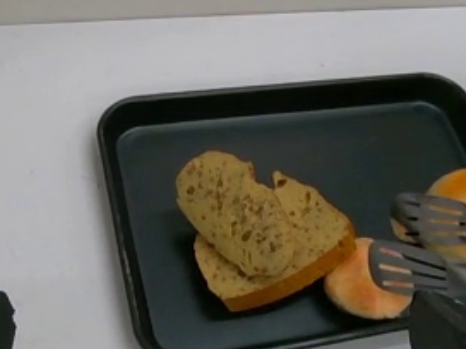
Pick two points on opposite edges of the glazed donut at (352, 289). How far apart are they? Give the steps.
Actual size ~ 5.1 cm
Edge pixels: (344, 261), (385, 319)
Apparent size = sqrt((385 - 344)**2 + (319 - 261)**2) = 71 px
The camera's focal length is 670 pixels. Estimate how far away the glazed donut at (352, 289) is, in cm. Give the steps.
Distance from the camera = focal length * actual size / apparent size = 670 * 5.1 / 71 = 48.1 cm
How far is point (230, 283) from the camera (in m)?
0.480
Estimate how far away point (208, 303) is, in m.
0.496
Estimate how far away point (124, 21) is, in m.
0.633
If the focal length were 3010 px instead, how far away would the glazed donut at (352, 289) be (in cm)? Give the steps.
Distance from the camera = focal length * actual size / apparent size = 3010 * 5.1 / 71 = 216.2 cm
